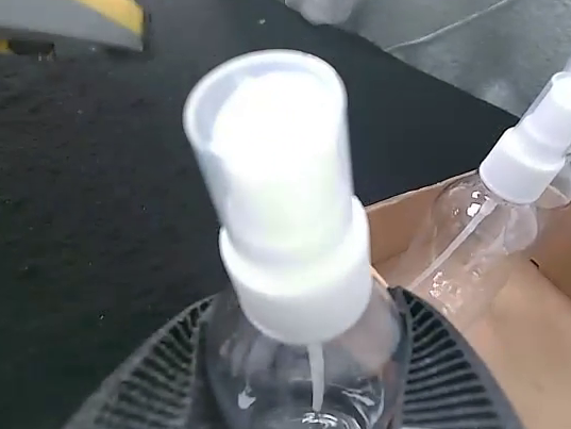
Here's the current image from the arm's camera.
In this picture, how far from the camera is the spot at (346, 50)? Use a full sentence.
By my estimate, the spot at (346, 50) is 43.9 cm from the camera.
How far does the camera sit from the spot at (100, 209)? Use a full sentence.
The camera sees the spot at (100, 209) at a depth of 26.7 cm.
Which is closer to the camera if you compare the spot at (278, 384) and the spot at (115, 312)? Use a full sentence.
Checking the spot at (278, 384) against the spot at (115, 312), the one with less depth is the spot at (278, 384).
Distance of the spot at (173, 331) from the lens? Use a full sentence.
The spot at (173, 331) appears at a camera distance of 11.3 cm.
